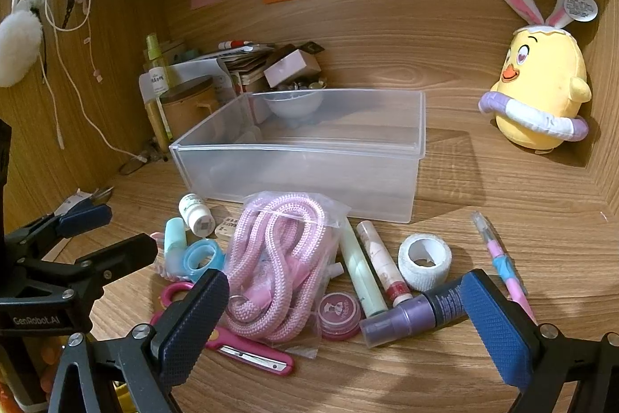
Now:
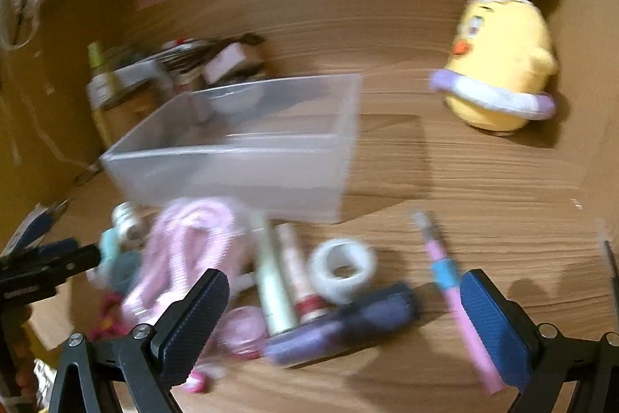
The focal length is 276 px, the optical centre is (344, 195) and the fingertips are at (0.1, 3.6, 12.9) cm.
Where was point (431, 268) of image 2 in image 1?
[492, 263]
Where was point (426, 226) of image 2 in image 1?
[484, 229]
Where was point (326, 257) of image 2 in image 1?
[409, 250]
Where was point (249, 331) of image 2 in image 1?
[344, 313]
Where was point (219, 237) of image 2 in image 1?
[313, 228]
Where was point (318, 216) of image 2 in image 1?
[392, 216]
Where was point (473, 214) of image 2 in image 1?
[520, 221]
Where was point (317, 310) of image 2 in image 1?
[405, 294]
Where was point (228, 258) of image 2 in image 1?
[322, 248]
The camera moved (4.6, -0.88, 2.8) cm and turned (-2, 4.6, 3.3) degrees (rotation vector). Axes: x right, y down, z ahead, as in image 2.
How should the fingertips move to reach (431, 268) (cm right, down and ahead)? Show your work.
Match in image 1: (492, 263)
Lens distortion: too large to triangulate
Estimated depth ≈ 18.2 cm
Right of the camera ≈ 6.1 cm
Down from the camera ≈ 5.1 cm
Offset = (right, down, depth) − fingertips = (6.1, 5.1, 18.2) − (0.1, 3.6, 12.9) = (6.0, 1.5, 5.3) cm
Is that point where the fingertips would close? no
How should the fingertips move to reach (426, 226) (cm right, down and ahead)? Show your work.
Match in image 1: (484, 229)
Lens distortion: too large to triangulate
Estimated depth ≈ 20.6 cm
Right of the camera ≈ 6.3 cm
Down from the camera ≈ 2.4 cm
Offset = (right, down, depth) − fingertips = (6.3, 2.4, 20.6) − (0.1, 3.6, 12.9) = (6.2, -1.2, 7.7) cm
Is that point where the fingertips would close? no
